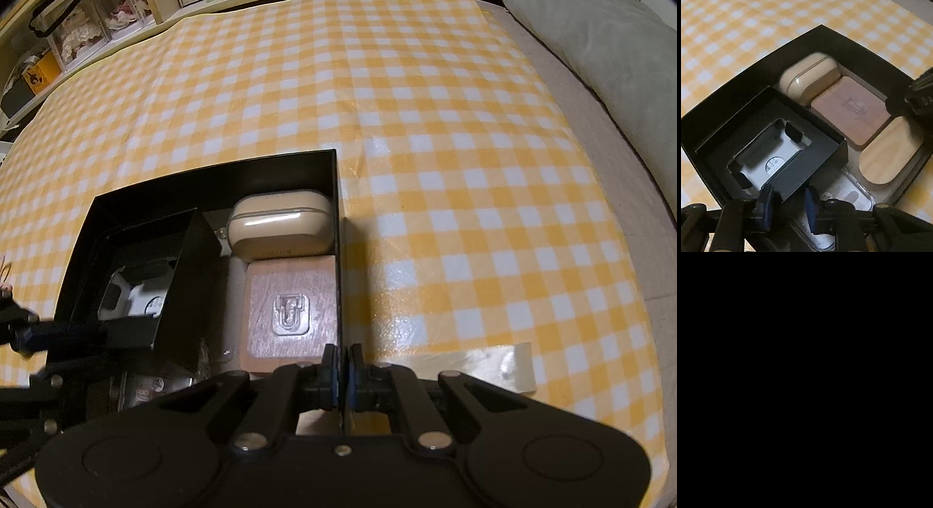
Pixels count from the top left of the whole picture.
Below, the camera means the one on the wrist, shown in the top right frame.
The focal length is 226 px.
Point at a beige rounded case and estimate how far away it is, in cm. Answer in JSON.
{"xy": [809, 77], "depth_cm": 22.8}
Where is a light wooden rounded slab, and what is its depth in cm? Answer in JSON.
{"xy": [888, 152], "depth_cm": 19.5}
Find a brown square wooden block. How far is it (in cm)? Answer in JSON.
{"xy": [850, 110], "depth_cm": 23.2}
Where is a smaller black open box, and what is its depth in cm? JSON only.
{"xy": [813, 159], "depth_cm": 17.0}
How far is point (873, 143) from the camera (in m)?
0.203
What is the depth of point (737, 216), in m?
0.088
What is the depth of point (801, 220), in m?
0.190
